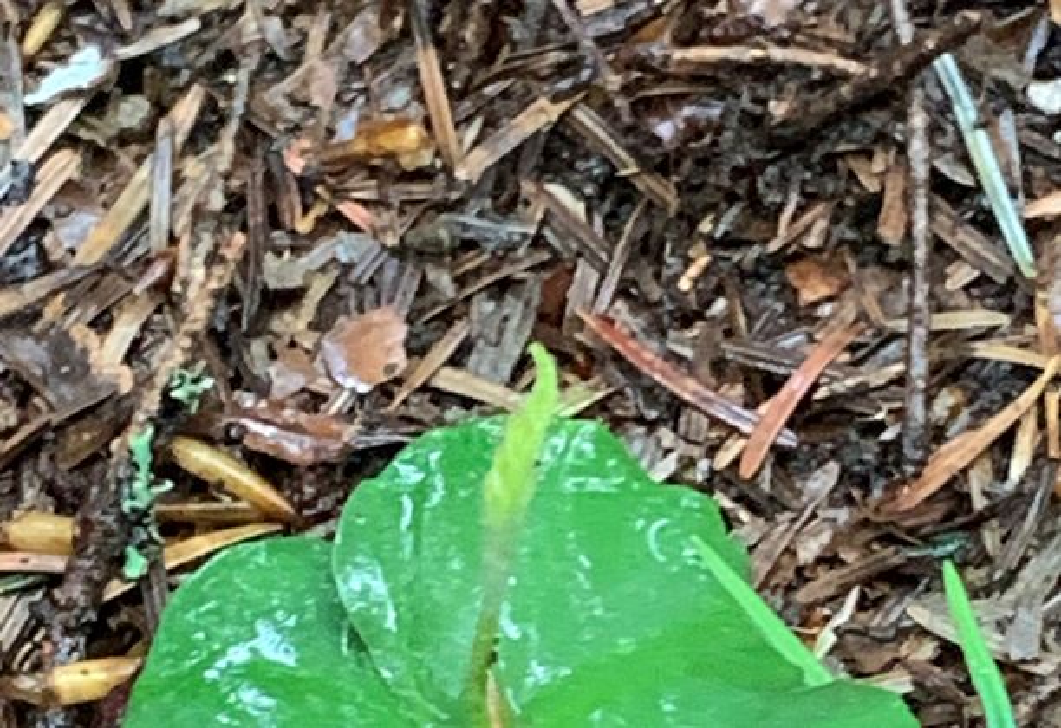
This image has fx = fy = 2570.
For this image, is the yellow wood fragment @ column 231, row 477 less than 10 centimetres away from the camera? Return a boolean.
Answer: false
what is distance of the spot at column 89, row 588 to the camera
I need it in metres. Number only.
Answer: 0.180
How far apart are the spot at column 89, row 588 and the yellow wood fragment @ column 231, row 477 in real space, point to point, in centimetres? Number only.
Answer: 1.3
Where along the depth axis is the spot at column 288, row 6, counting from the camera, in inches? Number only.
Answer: 7.5
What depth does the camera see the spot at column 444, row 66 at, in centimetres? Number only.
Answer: 18.9
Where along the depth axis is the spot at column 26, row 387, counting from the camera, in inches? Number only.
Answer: 7.3
